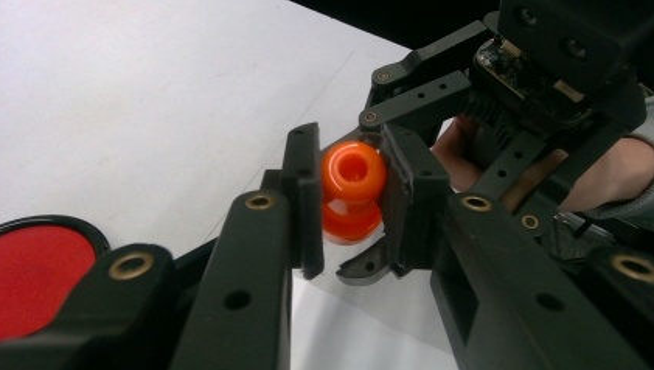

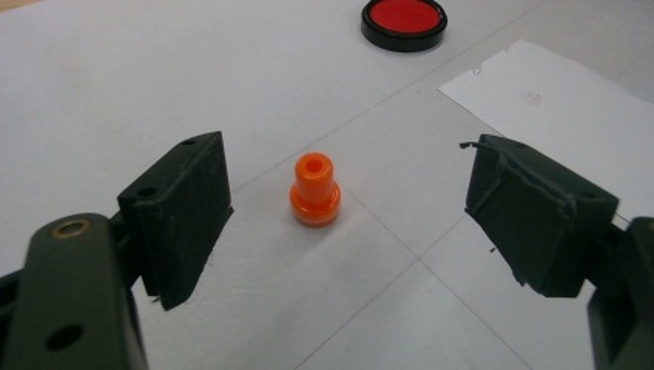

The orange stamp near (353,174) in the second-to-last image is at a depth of 10.6 centimetres.
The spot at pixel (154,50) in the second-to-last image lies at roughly 30.2 centimetres from the camera.
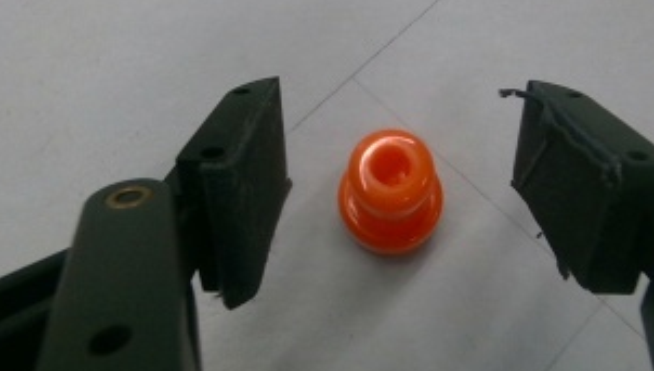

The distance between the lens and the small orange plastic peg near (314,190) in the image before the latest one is 15.7 centimetres.
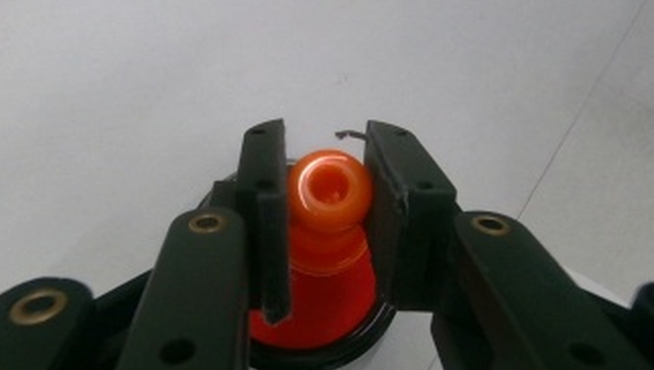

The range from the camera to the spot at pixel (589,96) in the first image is 12.0 centimetres.
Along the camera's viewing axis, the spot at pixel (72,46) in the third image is 15.3 centimetres out.
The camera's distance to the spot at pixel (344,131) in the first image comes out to 29.2 centimetres.
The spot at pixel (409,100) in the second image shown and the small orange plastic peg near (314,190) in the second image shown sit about 11.2 centimetres from each other.
